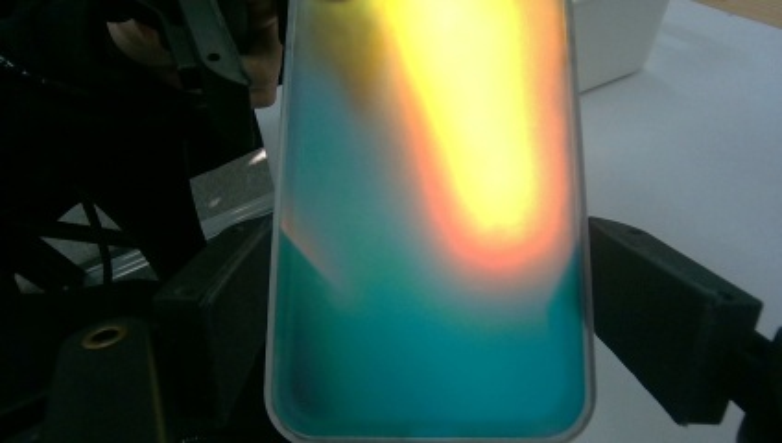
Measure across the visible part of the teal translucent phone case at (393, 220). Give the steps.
Real size ≈ 6.2 cm
Opposite edges: (275, 220), (583, 220)
Apparent size = 583 - 275 = 308 px
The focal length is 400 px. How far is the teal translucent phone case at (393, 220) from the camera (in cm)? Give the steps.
Depth = focal length · real size / apparent size = 400 · 6.2 / 308 = 8.1 cm
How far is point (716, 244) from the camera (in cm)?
25.0
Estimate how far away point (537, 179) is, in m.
0.08
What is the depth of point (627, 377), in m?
0.21
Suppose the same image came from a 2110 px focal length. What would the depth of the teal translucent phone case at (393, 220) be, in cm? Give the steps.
Depth = focal length · real size / apparent size = 2110 · 6.2 / 308 = 42.5 cm
